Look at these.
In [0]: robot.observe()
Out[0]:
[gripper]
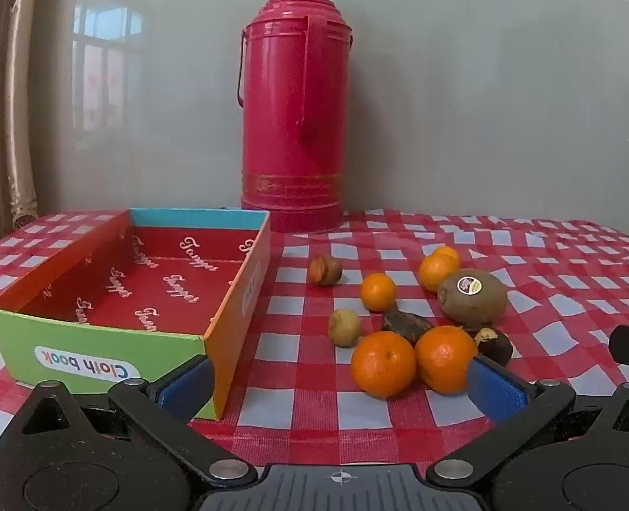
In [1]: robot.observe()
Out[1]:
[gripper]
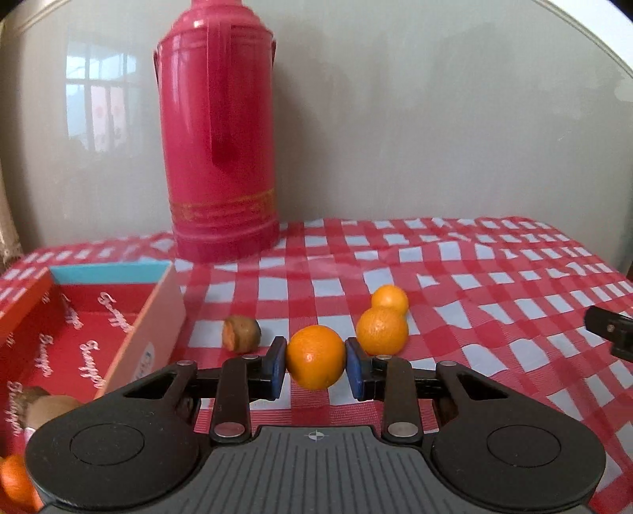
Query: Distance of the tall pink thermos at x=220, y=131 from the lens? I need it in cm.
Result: ~25.1 centimetres
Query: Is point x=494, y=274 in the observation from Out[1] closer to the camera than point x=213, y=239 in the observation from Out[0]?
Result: Yes
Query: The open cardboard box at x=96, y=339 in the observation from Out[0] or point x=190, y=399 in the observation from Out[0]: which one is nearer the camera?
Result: Point x=190, y=399 in the observation from Out[0]
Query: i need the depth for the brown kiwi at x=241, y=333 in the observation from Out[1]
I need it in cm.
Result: ~20.6 centimetres
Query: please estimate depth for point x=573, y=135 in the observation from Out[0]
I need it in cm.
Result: ~57.7 centimetres
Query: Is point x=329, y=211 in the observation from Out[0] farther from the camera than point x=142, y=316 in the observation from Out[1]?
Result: Yes
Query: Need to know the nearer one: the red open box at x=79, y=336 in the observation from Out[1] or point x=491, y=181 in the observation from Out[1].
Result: The red open box at x=79, y=336 in the observation from Out[1]
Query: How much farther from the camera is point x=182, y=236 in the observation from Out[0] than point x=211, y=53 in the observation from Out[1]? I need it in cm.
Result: 19.8 centimetres
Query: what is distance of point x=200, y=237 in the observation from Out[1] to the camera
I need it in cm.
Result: ~32.5 centimetres
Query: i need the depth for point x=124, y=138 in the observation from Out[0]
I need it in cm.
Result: ~60.3 centimetres
